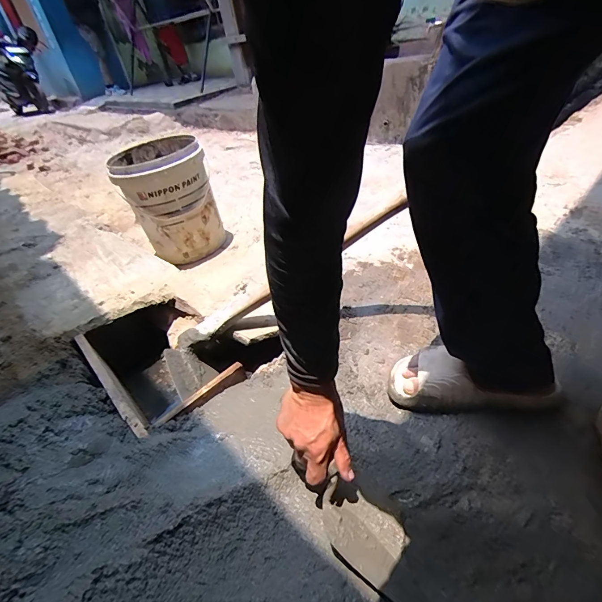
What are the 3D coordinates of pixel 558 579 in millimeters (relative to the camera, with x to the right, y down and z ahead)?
(316, 343, 437)

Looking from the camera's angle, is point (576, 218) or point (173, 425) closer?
point (173, 425)

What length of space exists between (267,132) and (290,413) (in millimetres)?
357

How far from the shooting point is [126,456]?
585 millimetres

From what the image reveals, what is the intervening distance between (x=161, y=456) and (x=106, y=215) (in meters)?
1.667

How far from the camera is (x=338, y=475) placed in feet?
1.594

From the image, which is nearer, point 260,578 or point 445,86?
point 445,86

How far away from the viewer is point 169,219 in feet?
3.954

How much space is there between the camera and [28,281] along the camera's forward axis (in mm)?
1056

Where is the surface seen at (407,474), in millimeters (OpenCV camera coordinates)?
(169, 275, 565)

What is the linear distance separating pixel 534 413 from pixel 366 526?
0.359m

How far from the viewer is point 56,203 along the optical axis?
1.734 meters

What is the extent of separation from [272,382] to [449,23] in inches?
25.18

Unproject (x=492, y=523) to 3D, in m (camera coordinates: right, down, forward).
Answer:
(0.269, 0.314, 0.501)

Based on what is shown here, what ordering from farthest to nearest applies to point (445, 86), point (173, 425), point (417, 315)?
1. point (417, 315)
2. point (173, 425)
3. point (445, 86)

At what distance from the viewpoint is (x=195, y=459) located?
585mm

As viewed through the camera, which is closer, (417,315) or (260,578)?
(260,578)

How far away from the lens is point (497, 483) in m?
0.542

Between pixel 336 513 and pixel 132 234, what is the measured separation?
1496mm

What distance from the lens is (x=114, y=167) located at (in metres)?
1.160

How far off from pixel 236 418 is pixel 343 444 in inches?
9.38

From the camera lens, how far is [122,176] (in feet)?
3.669

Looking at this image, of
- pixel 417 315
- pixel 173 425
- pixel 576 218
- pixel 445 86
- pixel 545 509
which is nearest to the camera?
pixel 445 86
